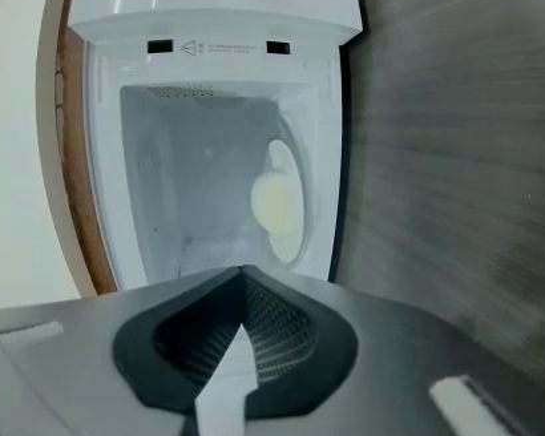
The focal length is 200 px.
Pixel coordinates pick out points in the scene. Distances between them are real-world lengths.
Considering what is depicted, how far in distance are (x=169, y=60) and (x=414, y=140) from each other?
206 mm

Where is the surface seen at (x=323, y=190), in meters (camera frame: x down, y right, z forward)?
(-0.027, 0.053, 0.206)

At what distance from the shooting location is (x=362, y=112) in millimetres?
173

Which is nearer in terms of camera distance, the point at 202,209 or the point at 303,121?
the point at 303,121

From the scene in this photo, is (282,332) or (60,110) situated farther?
(60,110)

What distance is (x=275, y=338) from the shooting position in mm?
93

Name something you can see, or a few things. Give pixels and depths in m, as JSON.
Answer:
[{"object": "pale round dish", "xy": [281, 200], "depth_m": 0.241}, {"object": "appliance", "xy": [218, 5], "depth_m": 0.086}]

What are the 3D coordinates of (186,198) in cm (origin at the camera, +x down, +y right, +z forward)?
(-3.6, -17.9, 39.5)

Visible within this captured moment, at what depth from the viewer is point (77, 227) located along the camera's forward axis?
57.2cm

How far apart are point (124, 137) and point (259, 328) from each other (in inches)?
6.84

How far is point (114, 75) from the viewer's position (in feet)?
0.345

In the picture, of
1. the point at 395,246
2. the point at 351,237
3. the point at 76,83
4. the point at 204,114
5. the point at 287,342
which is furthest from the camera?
the point at 76,83

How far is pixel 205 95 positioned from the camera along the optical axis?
19.2 centimetres

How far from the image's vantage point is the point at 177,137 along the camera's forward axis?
33.3cm

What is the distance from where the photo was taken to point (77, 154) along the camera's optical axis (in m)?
0.474

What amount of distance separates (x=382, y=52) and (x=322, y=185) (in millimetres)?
138

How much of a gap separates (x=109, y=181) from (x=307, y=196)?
0.193 m

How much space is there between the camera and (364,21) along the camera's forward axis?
12.7 centimetres
